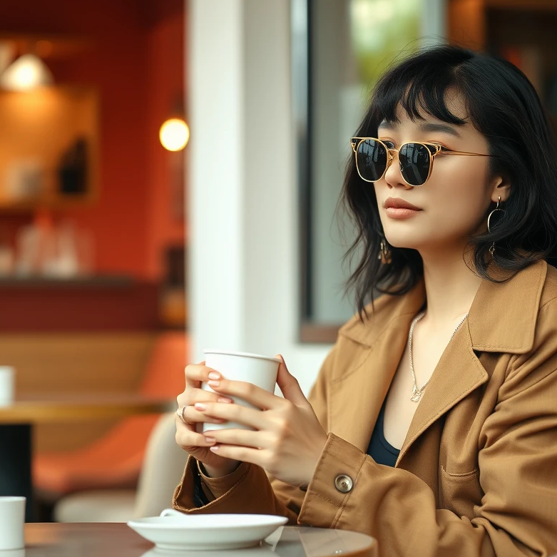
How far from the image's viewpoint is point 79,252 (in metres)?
8.58

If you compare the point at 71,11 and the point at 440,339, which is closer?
the point at 440,339

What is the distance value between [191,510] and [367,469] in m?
0.31

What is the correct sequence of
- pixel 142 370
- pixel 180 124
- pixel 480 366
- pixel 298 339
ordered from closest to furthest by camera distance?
pixel 480 366 → pixel 298 339 → pixel 142 370 → pixel 180 124

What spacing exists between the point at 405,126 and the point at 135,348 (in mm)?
4591

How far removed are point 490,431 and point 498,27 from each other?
4206 mm

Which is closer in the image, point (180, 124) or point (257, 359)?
point (257, 359)

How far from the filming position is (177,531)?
48.9 inches

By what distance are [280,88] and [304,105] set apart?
0.42ft

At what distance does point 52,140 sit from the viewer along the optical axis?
8.68m

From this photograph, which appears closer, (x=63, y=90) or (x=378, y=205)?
(x=378, y=205)

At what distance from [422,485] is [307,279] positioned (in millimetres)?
2551

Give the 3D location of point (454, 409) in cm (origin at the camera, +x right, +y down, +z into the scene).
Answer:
(24, 18, 157)

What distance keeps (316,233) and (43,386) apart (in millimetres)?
2510

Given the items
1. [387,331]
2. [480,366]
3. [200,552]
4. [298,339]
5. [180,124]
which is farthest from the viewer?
[180,124]

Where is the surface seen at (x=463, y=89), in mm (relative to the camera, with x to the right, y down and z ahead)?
(269, -274, 1693)

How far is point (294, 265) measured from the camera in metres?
4.05

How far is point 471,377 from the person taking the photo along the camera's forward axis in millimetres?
1565

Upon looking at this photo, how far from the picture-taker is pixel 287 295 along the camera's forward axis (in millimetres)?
4079

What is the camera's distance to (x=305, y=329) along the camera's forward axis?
3.93 m

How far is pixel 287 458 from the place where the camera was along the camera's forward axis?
1391 millimetres

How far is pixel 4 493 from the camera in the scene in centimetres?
330

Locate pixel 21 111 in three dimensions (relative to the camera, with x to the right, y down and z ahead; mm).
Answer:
(-1875, -1219, 8592)
